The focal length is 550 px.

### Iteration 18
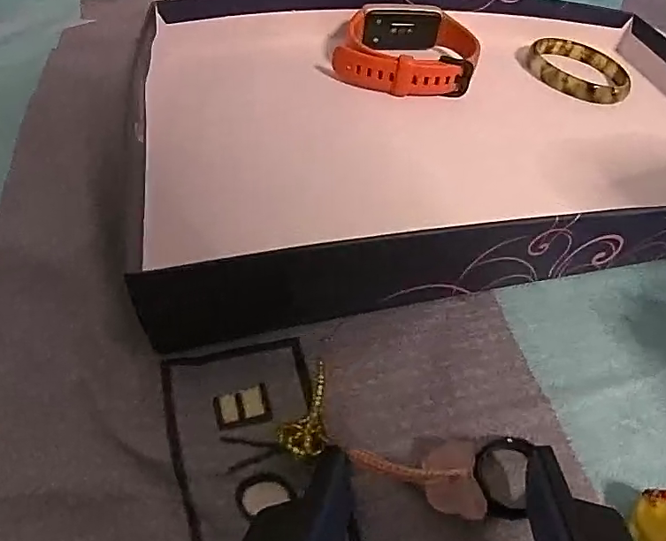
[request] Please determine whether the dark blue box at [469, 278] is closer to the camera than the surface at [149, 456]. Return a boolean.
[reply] False
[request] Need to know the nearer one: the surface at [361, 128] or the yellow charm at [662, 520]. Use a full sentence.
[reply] Looking at the surface at [361, 128] and the yellow charm at [662, 520], the camera sits closer to the yellow charm at [662, 520].
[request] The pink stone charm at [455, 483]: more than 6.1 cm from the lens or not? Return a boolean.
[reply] True
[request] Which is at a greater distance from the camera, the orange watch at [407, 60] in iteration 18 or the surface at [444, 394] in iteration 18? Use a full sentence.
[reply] Of the orange watch at [407, 60] in iteration 18 and the surface at [444, 394] in iteration 18, the more remote from the camera is the orange watch at [407, 60] in iteration 18.

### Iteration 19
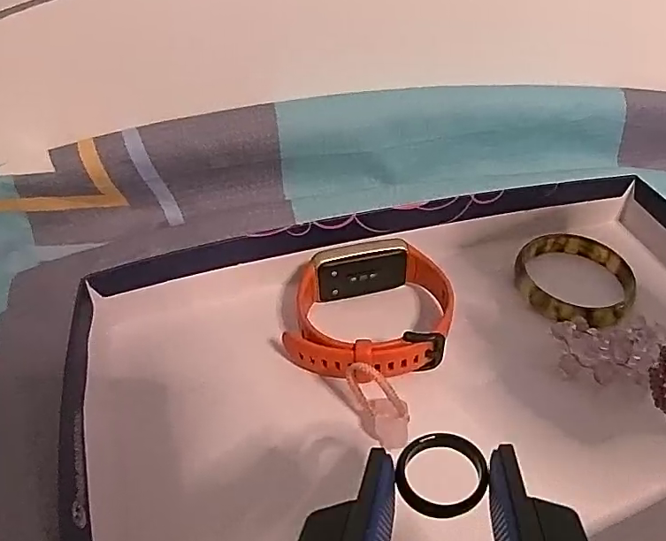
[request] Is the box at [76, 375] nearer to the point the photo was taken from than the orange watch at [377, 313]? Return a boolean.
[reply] True

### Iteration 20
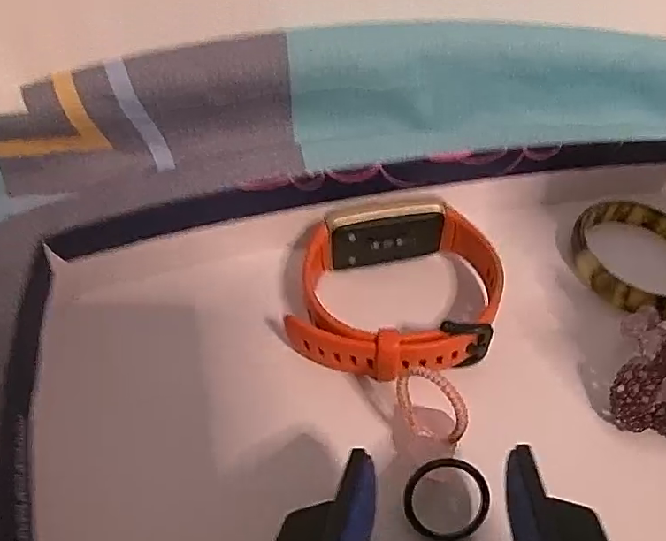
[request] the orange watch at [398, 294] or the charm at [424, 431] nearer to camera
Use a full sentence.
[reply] Between the orange watch at [398, 294] and the charm at [424, 431], the lens is nearest to the charm.
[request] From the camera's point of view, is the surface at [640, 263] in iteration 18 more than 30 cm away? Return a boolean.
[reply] False
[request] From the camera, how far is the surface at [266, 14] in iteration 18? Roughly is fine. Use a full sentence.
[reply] The z-distance from the camera to the surface at [266, 14] in iteration 18 is 26 cm.
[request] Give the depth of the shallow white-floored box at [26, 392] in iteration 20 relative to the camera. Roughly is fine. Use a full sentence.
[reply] Seen from the camera, the shallow white-floored box at [26, 392] in iteration 20 lies at a depth of 14 cm.
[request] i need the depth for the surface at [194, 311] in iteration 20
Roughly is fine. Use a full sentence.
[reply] The surface at [194, 311] in iteration 20 appears at a camera distance of 19 cm.
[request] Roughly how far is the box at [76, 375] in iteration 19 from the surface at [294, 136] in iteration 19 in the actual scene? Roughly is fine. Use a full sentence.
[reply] The box at [76, 375] in iteration 19 and the surface at [294, 136] in iteration 19 are 19 cm apart.
